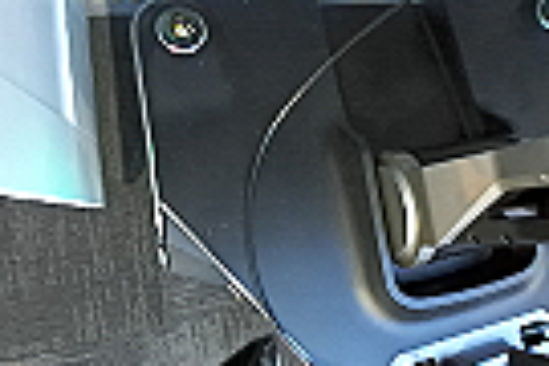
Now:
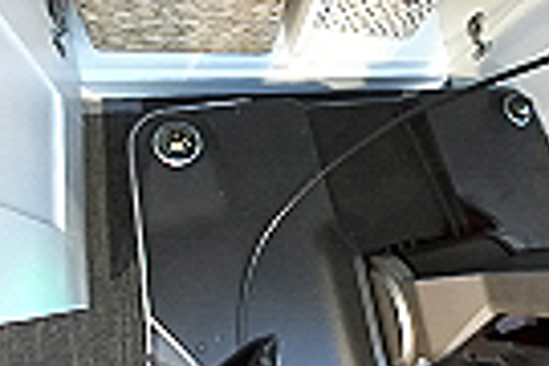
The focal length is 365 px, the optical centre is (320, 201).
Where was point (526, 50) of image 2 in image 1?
out of view
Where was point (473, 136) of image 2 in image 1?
[499, 39]
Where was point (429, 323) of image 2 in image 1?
[433, 208]
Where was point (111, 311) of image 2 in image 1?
[127, 214]
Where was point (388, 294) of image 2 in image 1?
[396, 188]
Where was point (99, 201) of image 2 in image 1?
[109, 107]
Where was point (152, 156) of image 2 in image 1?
[156, 42]
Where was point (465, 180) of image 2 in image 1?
[486, 87]
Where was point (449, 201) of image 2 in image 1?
[466, 110]
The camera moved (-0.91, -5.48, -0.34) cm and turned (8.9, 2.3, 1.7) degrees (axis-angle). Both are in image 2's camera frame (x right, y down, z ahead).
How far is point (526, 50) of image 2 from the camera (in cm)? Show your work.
Same point in image 1: out of view, so can't triangulate
Depth by eye ≈ 68.0 cm
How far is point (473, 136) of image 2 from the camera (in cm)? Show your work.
Same point in image 1: (499, 39)
Lens distortion: small
With the camera's turn undone = (499, 39) rotated by (-8.9, -2.3, -1.7) degrees = (468, 101)
Parallax in y = 101 - 136 = -35 px
Pixels from centre = 101 - 201 = -100 px
Depth = (focal length * move down - pixels from centre * move ahead) / parallax = (365 * (-5.48) - (-100) * (-0.34)) / (-35) = (-2000.2 - 34) / (-35) = -2034.2 / (-35) = 58.1 cm
